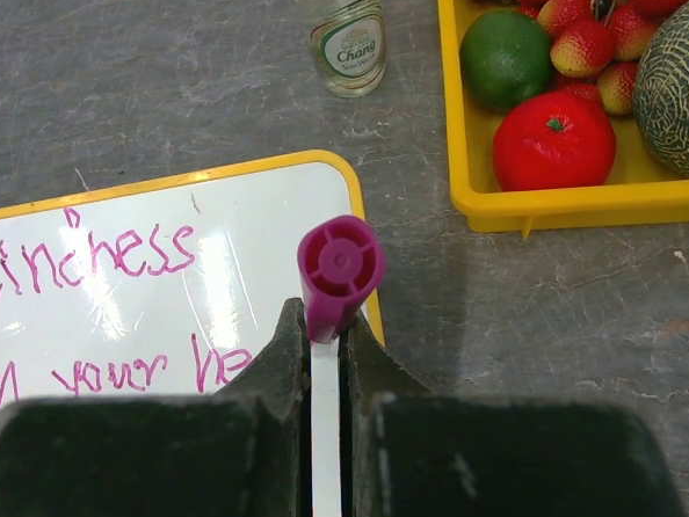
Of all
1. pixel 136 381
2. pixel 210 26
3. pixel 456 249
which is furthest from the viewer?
pixel 210 26

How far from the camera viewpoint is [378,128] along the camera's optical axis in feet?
1.30

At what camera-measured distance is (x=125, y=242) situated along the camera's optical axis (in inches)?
9.21

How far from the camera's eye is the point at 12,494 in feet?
0.10

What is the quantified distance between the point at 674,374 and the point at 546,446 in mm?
310

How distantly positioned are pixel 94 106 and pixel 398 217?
0.36m

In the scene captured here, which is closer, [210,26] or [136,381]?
[136,381]

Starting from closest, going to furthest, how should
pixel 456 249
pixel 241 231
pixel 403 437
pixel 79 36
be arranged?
pixel 403 437 < pixel 241 231 < pixel 456 249 < pixel 79 36

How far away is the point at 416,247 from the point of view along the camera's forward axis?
0.34 m

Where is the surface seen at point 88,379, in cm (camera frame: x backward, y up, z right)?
(-25.1, -6.9, -14.5)

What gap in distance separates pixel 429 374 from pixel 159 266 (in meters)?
0.18

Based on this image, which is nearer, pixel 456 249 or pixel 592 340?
pixel 592 340

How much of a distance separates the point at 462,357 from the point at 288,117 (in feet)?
0.86

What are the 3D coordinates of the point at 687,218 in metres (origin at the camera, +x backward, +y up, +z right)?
(-0.304, 0.027, 0.228)

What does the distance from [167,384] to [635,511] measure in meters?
0.25

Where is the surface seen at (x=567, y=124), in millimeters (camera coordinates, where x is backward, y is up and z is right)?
(-279, 82, 137)

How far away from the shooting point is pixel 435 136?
380mm

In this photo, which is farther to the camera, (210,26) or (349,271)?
(210,26)

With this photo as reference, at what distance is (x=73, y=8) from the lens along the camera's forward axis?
0.57 metres

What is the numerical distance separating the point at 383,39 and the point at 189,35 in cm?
24.9

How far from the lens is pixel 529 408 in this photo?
1.37 inches

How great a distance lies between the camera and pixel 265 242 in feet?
0.73

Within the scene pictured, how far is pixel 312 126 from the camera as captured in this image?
410mm
